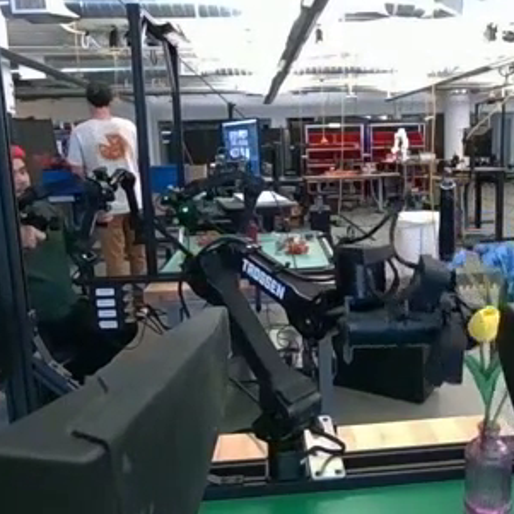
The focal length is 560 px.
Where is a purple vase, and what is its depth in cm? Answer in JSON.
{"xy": [489, 458], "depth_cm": 73.7}
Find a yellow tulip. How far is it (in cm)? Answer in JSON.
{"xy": [484, 318], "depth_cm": 63.8}
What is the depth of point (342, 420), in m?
2.692
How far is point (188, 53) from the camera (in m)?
5.079
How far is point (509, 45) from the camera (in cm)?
493.0
